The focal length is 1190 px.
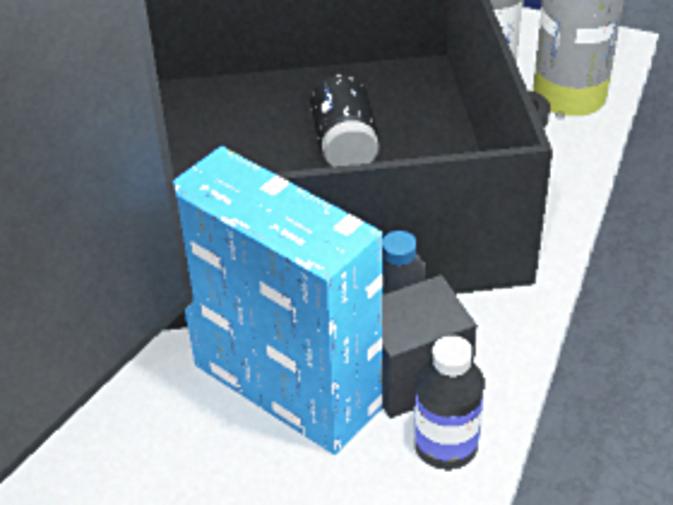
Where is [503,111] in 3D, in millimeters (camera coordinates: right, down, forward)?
(166, -139, 1168)

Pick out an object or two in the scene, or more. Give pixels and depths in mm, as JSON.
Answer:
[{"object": "jar", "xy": [344, 121], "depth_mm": 1243}]

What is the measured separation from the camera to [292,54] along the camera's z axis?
1399 millimetres

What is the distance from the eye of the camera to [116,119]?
78.4 centimetres

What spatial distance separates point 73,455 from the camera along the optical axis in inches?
40.28

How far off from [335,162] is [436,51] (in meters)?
0.251

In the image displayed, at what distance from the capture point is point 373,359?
98.7 cm

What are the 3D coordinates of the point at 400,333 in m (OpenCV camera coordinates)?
(0.054, 0.068, 0.998)

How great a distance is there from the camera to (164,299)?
0.915 metres

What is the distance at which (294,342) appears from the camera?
0.946 m

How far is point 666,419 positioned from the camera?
2049mm

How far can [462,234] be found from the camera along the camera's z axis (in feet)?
3.575
